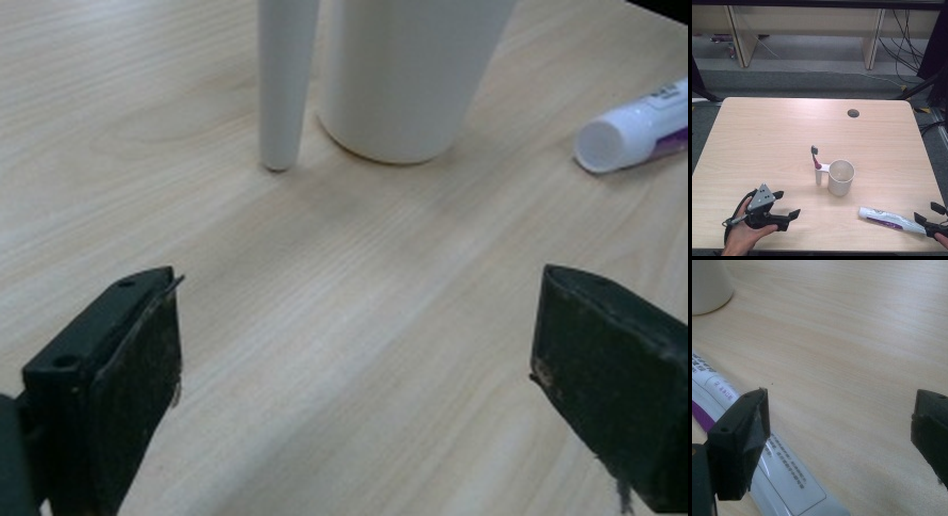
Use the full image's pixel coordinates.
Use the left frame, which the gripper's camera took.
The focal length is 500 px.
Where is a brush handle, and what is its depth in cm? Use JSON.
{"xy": [285, 76], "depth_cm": 17.9}
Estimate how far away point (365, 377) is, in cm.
16.0
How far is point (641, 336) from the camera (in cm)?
7.2
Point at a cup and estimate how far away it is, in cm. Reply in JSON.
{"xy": [411, 65], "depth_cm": 19.2}
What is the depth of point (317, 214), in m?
0.205
